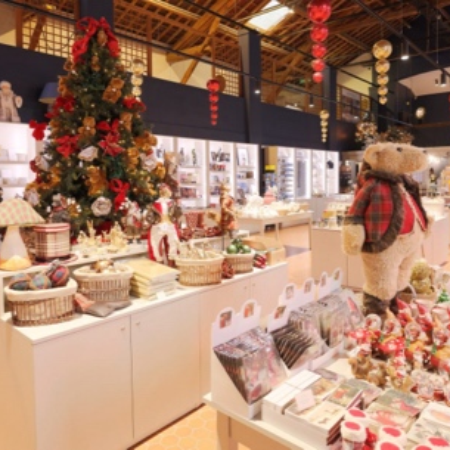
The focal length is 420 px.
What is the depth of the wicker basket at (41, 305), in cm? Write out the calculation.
Edge pixels: (5, 297), (77, 288)
True span ≈ 35.1 cm
Span in pixels = sqrt((77 - 5)^2 + (297 - 288)^2) = 73 px
Distance = focal length * true span / span in pixels = 420 * 35.1 / 73 = 201.9 cm
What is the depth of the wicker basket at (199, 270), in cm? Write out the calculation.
Edge pixels: (175, 262), (224, 259)
True span ≈ 31.3 cm
Span in pixels = sqrt((224 - 175)^2 + (262 - 259)^2) = 49 px
Distance = focal length * true span / span in pixels = 420 * 31.3 / 49 = 268.3 cm
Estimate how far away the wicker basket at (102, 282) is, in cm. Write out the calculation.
Edge pixels: (72, 274), (132, 277)
True span ≈ 33.0 cm
Span in pixels = sqrt((132 - 72)^2 + (277 - 274)^2) = 60 px
Distance = focal length * true span / span in pixels = 420 * 33.0 / 60 = 231.0 cm
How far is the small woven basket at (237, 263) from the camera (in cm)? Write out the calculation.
Edge pixels: (224, 255), (254, 255)
True span ≈ 22.4 cm
Span in pixels = 254 - 224 = 30 px
Distance = focal length * true span / span in pixels = 420 * 22.4 / 30 = 313.6 cm
